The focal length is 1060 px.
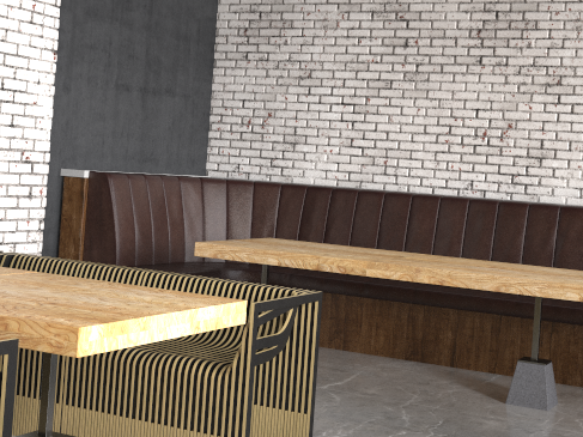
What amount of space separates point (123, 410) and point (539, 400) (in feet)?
8.70

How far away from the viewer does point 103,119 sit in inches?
309

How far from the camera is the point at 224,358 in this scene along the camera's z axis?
447cm

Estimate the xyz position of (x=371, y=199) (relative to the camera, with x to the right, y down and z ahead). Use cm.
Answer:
(61, -15, 802)

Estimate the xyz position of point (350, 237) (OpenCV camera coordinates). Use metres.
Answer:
(0.44, 0.14, 8.04)

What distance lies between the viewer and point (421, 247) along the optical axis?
7.77m

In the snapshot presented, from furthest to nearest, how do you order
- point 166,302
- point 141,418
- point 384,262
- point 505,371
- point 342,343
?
point 342,343
point 505,371
point 384,262
point 141,418
point 166,302

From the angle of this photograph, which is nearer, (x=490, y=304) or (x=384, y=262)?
(x=384, y=262)

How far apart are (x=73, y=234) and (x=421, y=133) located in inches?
111

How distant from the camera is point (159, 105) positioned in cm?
850

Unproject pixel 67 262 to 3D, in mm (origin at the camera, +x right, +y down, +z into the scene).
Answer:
(-1115, 219, 5314)

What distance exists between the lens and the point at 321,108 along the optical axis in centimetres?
872

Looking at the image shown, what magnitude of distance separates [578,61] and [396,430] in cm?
365

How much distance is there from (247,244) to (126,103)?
6.41 ft

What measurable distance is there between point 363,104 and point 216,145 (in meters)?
1.41

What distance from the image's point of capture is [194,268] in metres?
7.53

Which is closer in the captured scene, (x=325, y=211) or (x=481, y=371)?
(x=481, y=371)

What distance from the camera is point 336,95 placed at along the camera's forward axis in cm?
866

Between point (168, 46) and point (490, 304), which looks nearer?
point (490, 304)

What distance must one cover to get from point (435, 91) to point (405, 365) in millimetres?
2299

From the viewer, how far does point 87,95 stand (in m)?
7.67

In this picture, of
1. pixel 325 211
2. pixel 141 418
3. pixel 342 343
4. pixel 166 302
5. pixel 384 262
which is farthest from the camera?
pixel 325 211

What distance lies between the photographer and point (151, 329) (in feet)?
11.3
